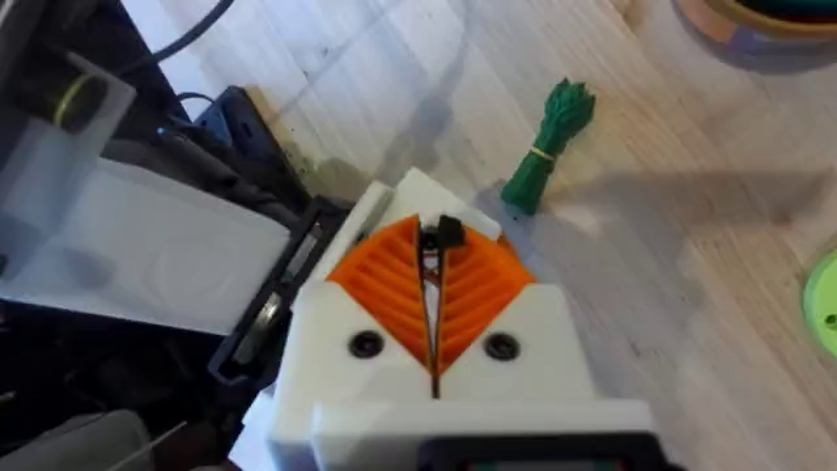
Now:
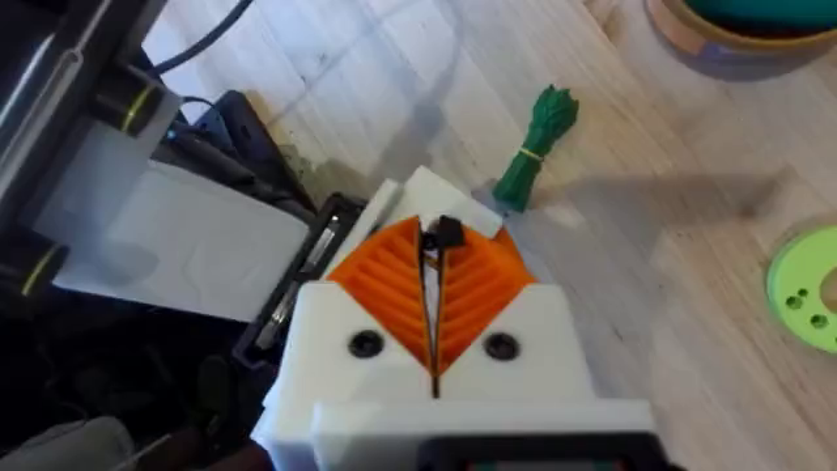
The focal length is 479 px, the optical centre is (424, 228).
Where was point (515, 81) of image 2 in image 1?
[527, 75]
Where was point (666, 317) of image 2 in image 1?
[689, 332]
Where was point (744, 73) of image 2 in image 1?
[782, 65]
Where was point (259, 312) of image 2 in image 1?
[236, 324]
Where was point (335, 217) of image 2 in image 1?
[317, 223]
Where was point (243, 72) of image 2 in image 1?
[245, 67]
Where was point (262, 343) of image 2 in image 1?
[240, 357]
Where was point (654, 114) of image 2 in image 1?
[679, 110]
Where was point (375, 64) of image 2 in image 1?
[379, 58]
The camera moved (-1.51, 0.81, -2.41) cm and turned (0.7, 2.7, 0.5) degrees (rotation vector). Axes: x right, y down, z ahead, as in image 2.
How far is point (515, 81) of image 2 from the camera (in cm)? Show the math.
Match in image 1: (527, 75)
Lens distortion: small
Corrected for the turn = (527, 75) rotated by (-0.7, -2.7, -0.5) degrees = (502, 82)
Shift in x = 502 - 515 = -13 px
Pixels from centre = 502 - 424 = 78 px
Depth = (focal length * move right - pixels from centre * move ahead) / shift = (479 * (-1.51) - 78 * (-2.41)) / (-13) = (-723.29 - (-187.98)) / (-13) = -535.31 / (-13) = 41.2 cm
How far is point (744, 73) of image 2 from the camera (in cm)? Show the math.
Match in image 1: (782, 65)
Lens distortion: small
Corrected for the turn = (782, 65) rotated by (-0.7, -2.7, -0.5) degrees = (745, 74)
Shift in x = 745 - 744 = 1 px, too small to triangulate
Depth by eye ≈ 36.3 cm
